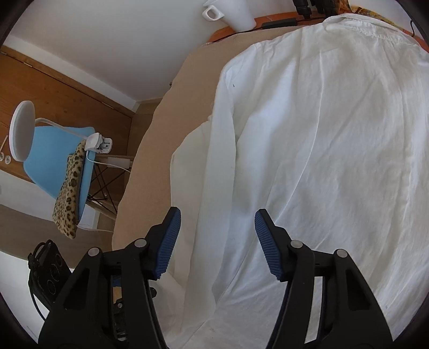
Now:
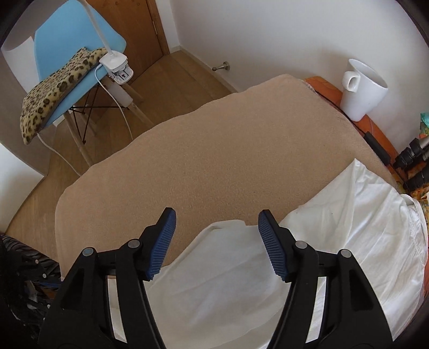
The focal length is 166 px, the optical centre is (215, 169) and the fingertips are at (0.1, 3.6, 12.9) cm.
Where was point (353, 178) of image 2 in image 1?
[259, 54]
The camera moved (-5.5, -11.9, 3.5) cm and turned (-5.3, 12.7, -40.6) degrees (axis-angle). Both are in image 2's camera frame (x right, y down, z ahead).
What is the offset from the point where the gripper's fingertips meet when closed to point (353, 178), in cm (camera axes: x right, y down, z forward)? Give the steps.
Match in image 1: (259, 54)
Lens distortion: too large to triangulate
Depth by eye ≈ 15.0 cm
Right of the camera ≈ 16.9 cm
Down from the camera ≈ 1.0 cm
From the fingertips = (right, down, depth) - fingertips = (16.9, 1.0, 15.0) - (0.1, 3.6, 12.9) = (16.8, -2.6, 2.1) cm
If I closed now, would that point be between the fingertips? no
